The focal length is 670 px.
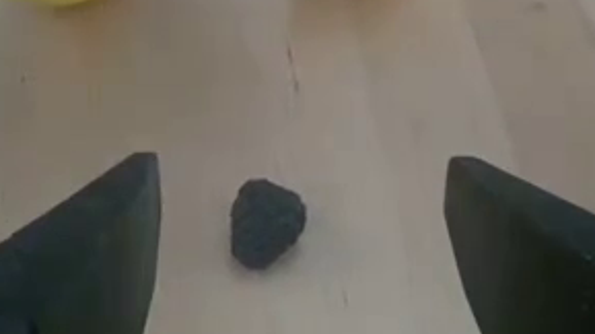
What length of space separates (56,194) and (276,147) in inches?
3.02

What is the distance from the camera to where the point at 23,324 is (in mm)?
64

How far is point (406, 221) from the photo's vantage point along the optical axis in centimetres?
22.7

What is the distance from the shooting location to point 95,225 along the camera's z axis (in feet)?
0.269

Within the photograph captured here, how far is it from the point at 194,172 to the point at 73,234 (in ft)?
0.499

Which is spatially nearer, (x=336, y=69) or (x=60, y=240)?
(x=60, y=240)

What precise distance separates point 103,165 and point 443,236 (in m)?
0.116

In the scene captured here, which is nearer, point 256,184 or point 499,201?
point 499,201

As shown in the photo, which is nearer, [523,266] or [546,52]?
[523,266]

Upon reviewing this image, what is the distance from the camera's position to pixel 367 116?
0.809ft

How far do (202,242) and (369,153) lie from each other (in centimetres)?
6.6

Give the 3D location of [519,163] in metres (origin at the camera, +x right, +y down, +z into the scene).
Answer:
(0.076, -0.002, 0.242)

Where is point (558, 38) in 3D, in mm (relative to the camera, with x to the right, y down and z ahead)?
(102, -51, 271)

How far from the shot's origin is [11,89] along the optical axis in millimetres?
240

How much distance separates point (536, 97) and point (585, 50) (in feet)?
0.111

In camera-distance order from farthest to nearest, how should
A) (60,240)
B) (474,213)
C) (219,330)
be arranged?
(219,330) → (474,213) → (60,240)

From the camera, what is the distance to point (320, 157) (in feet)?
0.775

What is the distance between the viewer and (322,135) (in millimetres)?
241

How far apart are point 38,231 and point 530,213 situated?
60 millimetres

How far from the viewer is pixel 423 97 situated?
0.252 metres

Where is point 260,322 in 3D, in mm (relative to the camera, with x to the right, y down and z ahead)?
(-12, 46, 207)

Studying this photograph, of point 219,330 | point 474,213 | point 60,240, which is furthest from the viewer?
point 219,330

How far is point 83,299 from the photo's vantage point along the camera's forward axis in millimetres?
77
